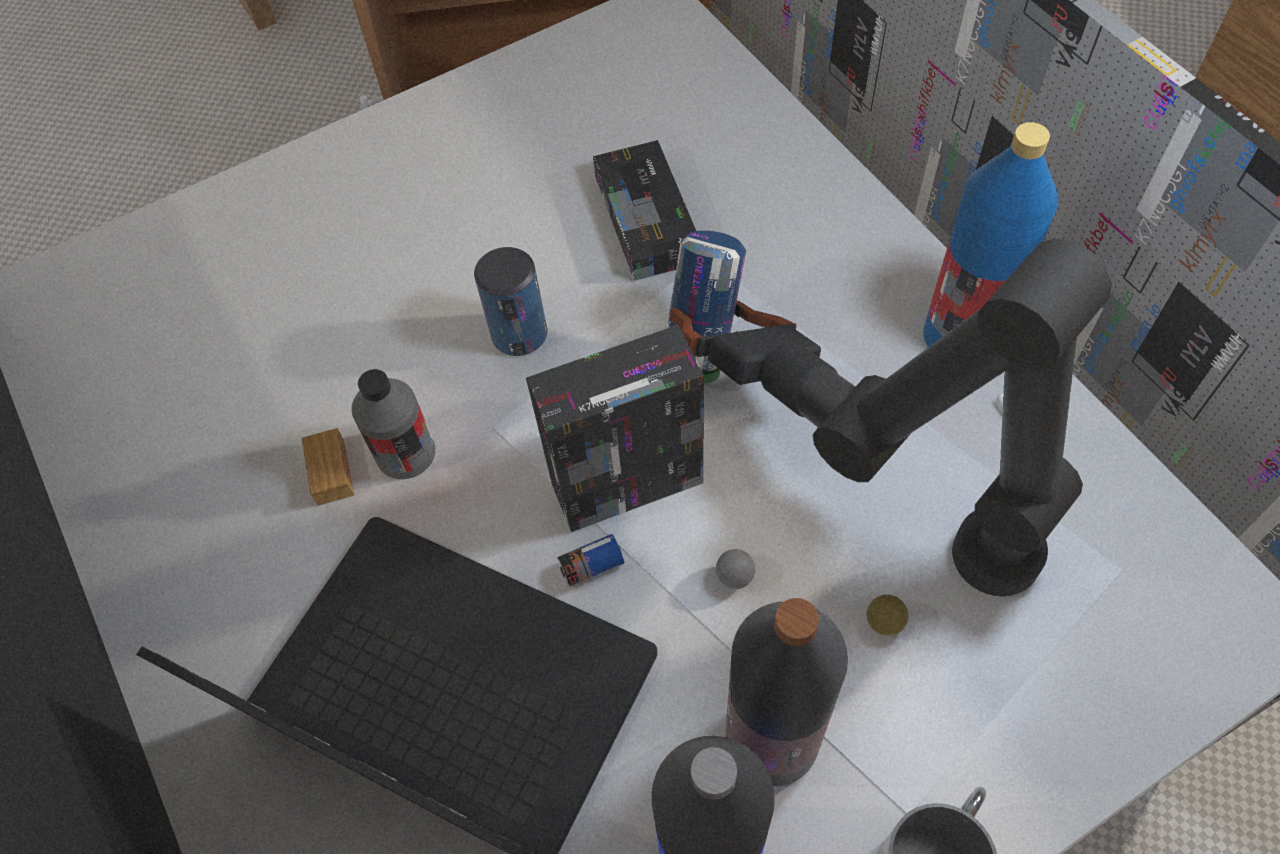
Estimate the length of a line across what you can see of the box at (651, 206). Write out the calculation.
True span ≈ 9.0 cm
Opposite edges: (612, 221), (681, 195)
Span in the image = sqrt((681 - 612)^2 + (221 - 195)^2) = 74 px
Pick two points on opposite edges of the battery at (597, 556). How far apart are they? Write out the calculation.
True span ≈ 6.3 cm
Opposite edges: (561, 572), (619, 547)
Span in the image = sqrt((619 - 561)^2 + (572 - 547)^2) = 63 px
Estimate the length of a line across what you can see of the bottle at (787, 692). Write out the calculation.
True span ≈ 8.1 cm
Opposite edges: (730, 672), (833, 708)
Span in the image = sqrt((833 - 730)^2 + (708 - 672)^2) = 109 px
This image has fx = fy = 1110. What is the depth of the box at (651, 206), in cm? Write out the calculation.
Distance from the camera = focal length * true span / span in the image = 1110 * 9.0 / 74 = 135.0 cm
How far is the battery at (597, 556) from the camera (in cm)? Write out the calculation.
Distance from the camera = focal length * true span / span in the image = 1110 * 6.3 / 63 = 111.0 cm
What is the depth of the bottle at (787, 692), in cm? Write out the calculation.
Distance from the camera = focal length * true span / span in the image = 1110 * 8.1 / 109 = 82.5 cm
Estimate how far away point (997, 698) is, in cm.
105.2
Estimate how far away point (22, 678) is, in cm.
87.4
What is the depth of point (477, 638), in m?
1.095
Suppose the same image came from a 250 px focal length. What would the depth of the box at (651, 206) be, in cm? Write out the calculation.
Distance from the camera = focal length * true span / span in the image = 250 * 9.0 / 74 = 30.4 cm
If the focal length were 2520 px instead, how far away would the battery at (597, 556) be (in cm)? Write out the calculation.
Distance from the camera = focal length * true span / span in the image = 2520 * 6.3 / 63 = 252.0 cm
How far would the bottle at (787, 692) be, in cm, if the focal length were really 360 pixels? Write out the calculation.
Distance from the camera = focal length * true span / span in the image = 360 * 8.1 / 109 = 26.8 cm
